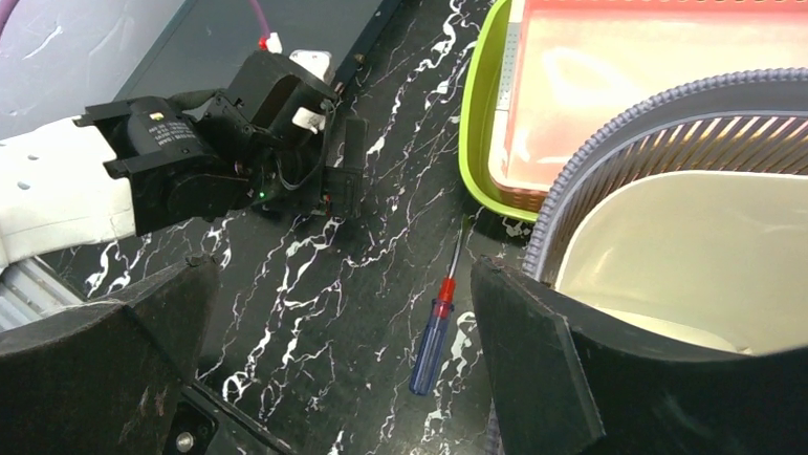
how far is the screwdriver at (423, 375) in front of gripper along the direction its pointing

Around 8.1 centimeters.

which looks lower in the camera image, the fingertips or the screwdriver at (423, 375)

The screwdriver at (423, 375).

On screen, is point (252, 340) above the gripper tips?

No.

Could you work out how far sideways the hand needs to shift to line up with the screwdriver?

6.8 centimeters to the right.

